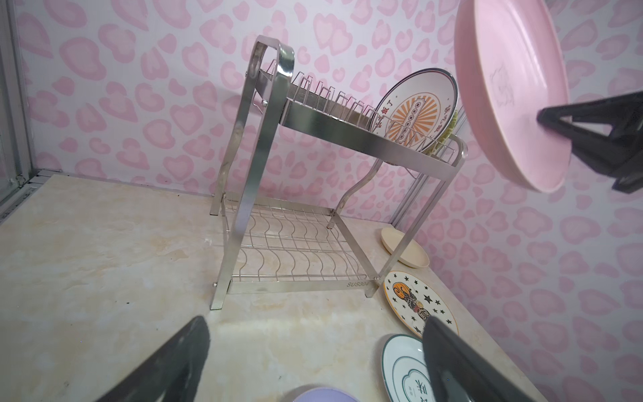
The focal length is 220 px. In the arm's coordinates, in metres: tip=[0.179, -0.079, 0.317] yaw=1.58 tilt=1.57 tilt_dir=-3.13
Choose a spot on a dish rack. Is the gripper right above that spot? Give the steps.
Dish rack: at (265, 156)
Where the gripper would land: below the image
Error right in the image ≈ -0.056 m
Error up in the image ≈ 0.228 m
Image right, in the arm's axes = (cos(yaw), sin(yaw)) = (cos(1.58), sin(1.58)) = (-0.009, 1.000)
Image up, in the arm's axes = (-sin(yaw), cos(yaw)) = (-1.000, -0.009)
Move = error right × image right + error up × image up = -0.056 × (-0.009, 1.000) + 0.228 × (-1.000, -0.009) = (-0.227, -0.058) m
New position = tip + move = (0.179, -0.079) + (-0.227, -0.058) = (-0.048, -0.137) m
Distance to move = √((-0.227)² + (-0.058)²) = 0.234 m
Lined up (within 0.02 m)? 0.234 ≥ 0.02, so no
